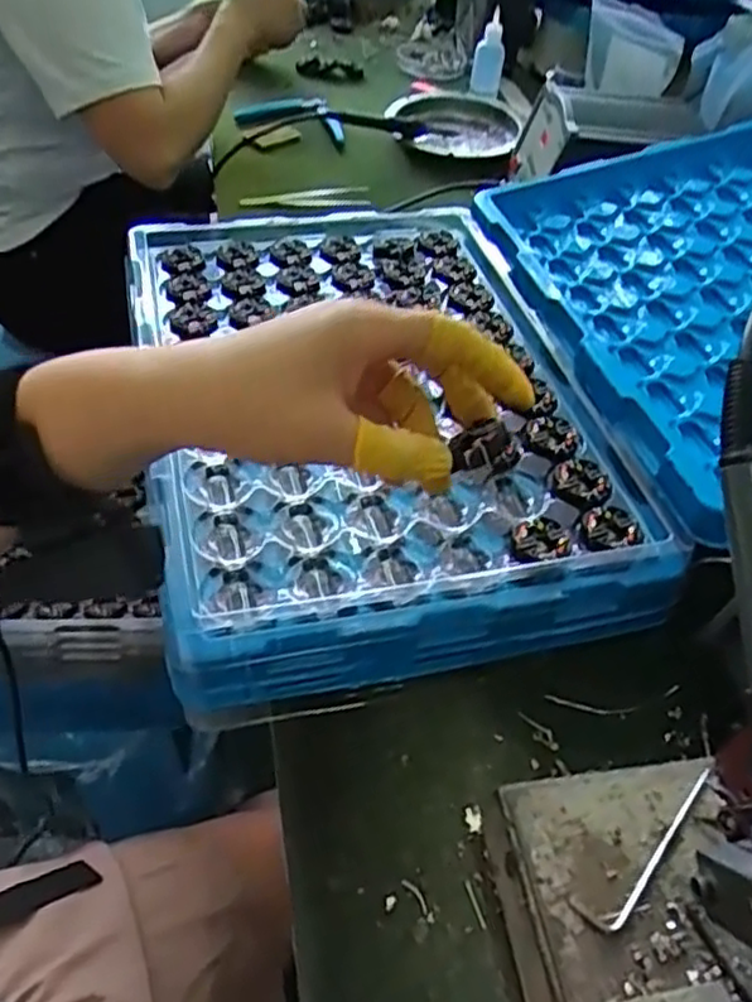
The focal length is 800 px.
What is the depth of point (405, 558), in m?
0.49
